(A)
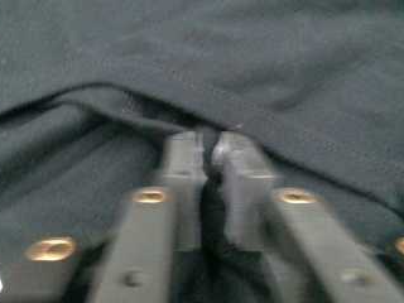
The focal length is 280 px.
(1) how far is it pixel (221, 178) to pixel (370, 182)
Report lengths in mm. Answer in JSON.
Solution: {"result_mm": 57}
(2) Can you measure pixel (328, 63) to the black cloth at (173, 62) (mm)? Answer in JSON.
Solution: {"result_mm": 89}
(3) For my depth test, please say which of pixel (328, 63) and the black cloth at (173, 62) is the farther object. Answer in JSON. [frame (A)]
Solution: {"result": "pixel (328, 63)"}
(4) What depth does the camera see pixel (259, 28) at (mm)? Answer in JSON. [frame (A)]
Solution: {"result_mm": 165}
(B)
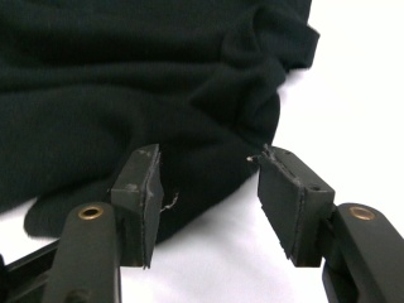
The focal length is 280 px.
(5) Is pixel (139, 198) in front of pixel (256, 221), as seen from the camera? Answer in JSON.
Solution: {"result": true}
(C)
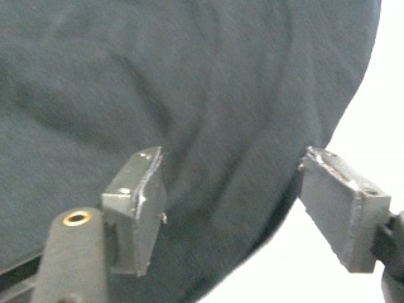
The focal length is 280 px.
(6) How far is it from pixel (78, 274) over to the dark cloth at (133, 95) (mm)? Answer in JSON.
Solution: {"result_mm": 120}
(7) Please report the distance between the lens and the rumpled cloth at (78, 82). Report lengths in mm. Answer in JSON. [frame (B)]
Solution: {"result_mm": 129}
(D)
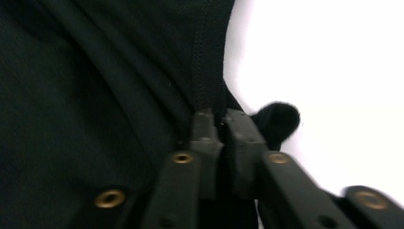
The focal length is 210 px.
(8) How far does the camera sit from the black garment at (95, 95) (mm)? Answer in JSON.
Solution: {"result_mm": 121}
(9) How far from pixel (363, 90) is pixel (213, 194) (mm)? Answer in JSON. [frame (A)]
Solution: {"result_mm": 113}
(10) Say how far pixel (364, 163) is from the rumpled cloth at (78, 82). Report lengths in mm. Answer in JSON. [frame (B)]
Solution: {"result_mm": 164}
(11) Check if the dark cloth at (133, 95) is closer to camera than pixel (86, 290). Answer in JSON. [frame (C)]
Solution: {"result": false}
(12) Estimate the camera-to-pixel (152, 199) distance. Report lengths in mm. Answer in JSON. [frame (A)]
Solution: {"result_mm": 70}
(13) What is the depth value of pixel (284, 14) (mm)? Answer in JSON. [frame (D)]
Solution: {"result_mm": 150}
